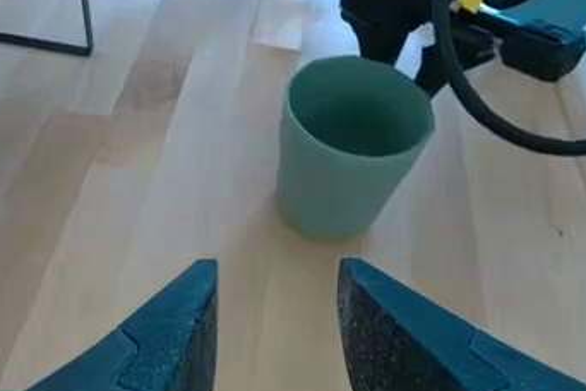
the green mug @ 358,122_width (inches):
3.2
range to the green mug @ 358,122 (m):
0.380
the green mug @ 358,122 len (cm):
11.8
